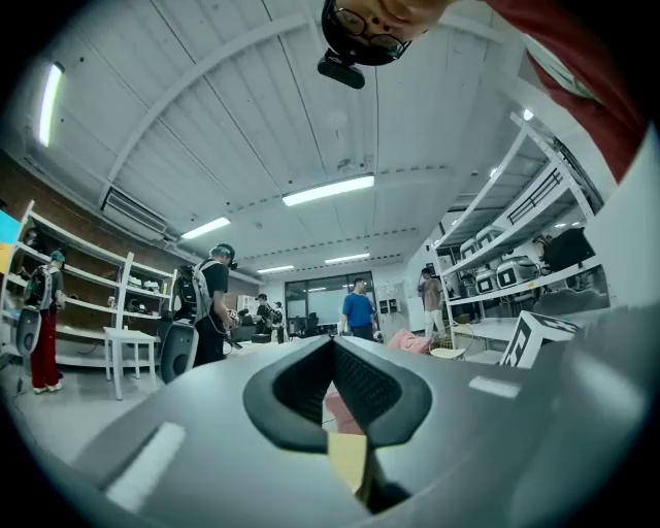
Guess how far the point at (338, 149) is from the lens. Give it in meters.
The camera is 1.704 meters from the point at (338, 149).

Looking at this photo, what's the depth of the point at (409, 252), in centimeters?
It's 459.7 centimeters away.

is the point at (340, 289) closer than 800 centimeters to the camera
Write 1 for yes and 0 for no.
1

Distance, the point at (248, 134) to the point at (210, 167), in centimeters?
Somewhere around 81.9 centimeters.

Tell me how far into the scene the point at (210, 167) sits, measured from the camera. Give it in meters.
Approximately 1.722 meters.

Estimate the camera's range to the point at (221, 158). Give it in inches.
Somewhere near 64.1 inches.

